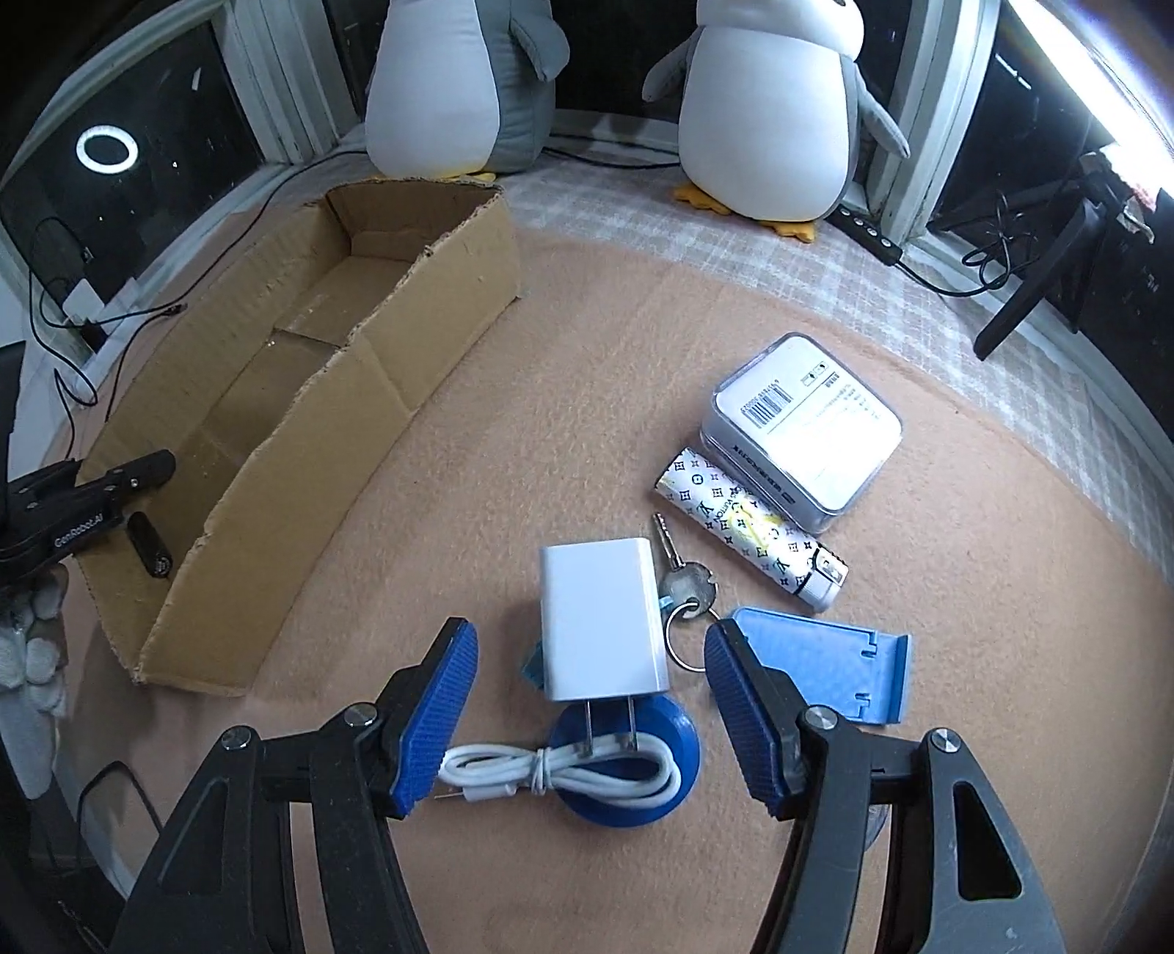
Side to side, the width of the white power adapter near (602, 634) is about 33 mm.
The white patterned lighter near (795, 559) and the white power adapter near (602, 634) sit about 80 mm from each other.
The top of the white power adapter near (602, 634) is 37 mm above the tabletop.
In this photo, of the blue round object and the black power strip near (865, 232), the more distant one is the black power strip.
